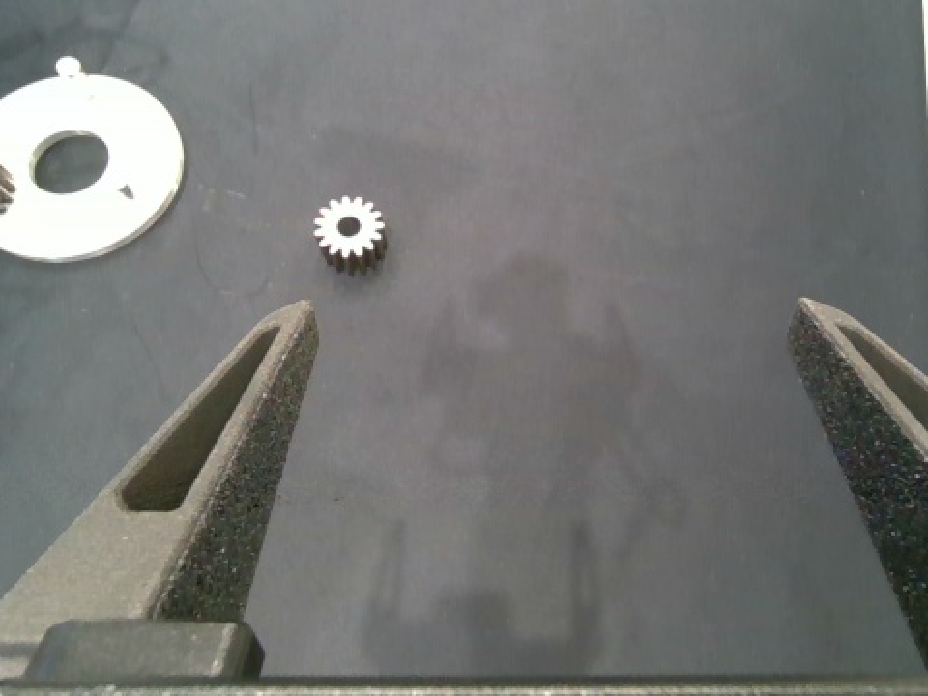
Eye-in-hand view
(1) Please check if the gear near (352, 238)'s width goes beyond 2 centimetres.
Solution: yes
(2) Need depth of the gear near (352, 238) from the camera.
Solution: 0.383 metres
